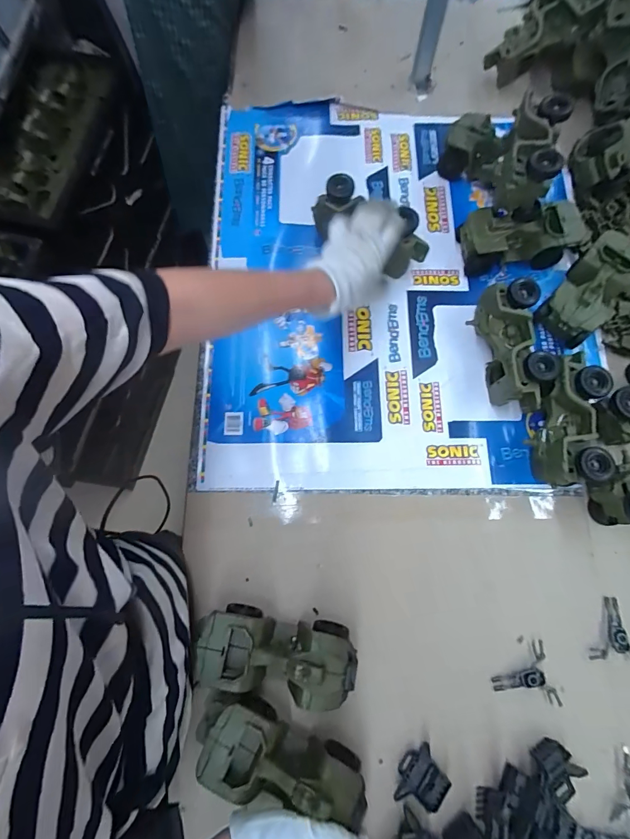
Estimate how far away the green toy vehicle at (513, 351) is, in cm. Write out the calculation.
Edges: (502, 283), (532, 413)
Physical span ≈ 19.6 cm
Span in pixels = √((532 - 502)² + (413 - 283)²) = 133 px
Focal length ≈ 390 px
Depth = focal length · physical span / span in pixels = 390 · 19.6 / 133 = 57.5 cm
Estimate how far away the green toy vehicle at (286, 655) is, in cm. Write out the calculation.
Edges: (195, 641), (357, 670)
Physical span ≈ 20.0 cm
Span in pixels = √((357 - 195)² + (670 - 641)²) = 165 px
Depth = focal length · physical span / span in pixels = 390 · 20.0 / 165 = 47.3 cm
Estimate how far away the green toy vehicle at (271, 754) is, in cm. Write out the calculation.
Edges: (196, 738), (363, 777)
Physical span ≈ 19.0 cm
Span in pixels = √((363 - 196)² + (777 - 738)²) = 171 px
Depth = focal length · physical span / span in pixels = 390 · 19.0 / 171 = 43.3 cm
